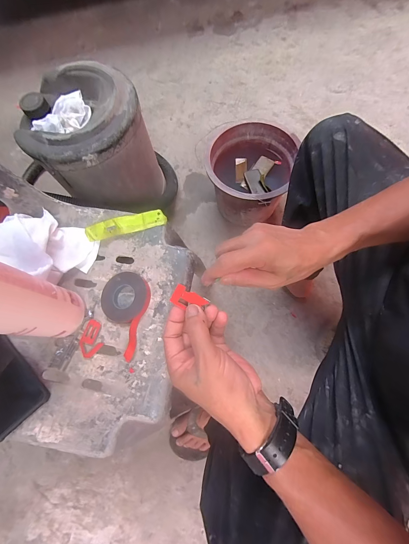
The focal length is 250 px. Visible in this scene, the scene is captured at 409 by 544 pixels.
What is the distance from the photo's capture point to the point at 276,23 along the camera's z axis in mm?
1135

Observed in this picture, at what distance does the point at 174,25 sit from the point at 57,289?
1421 millimetres

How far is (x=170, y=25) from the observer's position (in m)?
1.153

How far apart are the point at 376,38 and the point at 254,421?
160.7cm

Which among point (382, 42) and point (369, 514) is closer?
point (369, 514)

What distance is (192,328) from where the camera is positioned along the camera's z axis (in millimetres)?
249

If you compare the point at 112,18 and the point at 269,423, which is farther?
the point at 112,18

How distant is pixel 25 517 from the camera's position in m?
0.627

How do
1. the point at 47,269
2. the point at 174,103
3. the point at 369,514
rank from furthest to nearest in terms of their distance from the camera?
the point at 174,103, the point at 47,269, the point at 369,514

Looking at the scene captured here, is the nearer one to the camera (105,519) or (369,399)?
(369,399)

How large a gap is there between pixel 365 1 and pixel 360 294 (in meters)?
1.568

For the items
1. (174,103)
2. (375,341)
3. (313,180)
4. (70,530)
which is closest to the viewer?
(375,341)

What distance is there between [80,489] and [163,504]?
0.220m

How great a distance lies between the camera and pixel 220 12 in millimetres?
1165

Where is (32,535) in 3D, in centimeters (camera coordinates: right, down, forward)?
(-42.9, 66.0, 61.6)

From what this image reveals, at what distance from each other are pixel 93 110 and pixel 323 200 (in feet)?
1.731

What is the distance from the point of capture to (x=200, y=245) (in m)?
0.851

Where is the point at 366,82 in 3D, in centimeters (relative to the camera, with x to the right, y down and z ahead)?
(66.3, -77.9, 101.0)

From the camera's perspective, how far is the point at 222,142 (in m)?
0.749

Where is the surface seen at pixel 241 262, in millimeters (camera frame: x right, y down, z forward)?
(39, -10, 260)

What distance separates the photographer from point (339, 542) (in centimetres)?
20.7

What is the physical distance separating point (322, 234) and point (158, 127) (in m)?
0.965

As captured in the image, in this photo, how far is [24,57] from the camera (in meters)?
1.220
